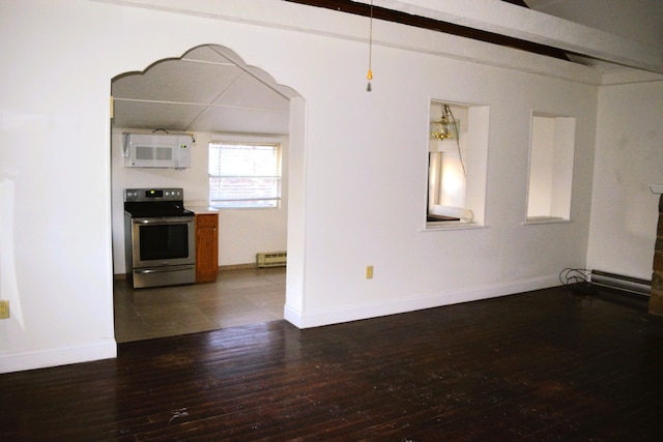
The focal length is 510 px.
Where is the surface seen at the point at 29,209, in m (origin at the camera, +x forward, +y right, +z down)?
(3.26, -1.93, -0.07)

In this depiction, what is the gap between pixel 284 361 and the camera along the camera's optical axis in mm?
3619

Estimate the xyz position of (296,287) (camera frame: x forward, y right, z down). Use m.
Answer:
(4.41, -0.30, 0.57)

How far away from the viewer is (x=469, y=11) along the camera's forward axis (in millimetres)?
3539

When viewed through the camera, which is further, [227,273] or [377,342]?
[227,273]

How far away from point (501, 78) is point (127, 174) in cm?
432

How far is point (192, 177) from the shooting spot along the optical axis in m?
6.40

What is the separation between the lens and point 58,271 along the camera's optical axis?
3.37 meters

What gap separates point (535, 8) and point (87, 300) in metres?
5.20

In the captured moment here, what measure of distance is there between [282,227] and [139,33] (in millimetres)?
3941

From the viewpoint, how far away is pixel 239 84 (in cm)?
487

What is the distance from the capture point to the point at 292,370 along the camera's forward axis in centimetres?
348

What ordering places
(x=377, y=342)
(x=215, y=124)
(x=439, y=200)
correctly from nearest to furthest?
(x=377, y=342)
(x=215, y=124)
(x=439, y=200)

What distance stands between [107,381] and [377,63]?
327 centimetres

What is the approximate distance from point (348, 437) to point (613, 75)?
5429mm

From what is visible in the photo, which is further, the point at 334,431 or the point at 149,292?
the point at 149,292

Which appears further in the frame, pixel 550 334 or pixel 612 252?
pixel 612 252

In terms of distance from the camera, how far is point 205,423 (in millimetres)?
2732

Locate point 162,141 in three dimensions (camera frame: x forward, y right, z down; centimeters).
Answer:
(586, -195, -92)

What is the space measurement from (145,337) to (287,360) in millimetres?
1210

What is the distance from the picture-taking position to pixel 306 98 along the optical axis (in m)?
4.16

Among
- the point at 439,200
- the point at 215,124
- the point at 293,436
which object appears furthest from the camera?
the point at 439,200

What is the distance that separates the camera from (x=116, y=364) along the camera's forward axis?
3.46 meters
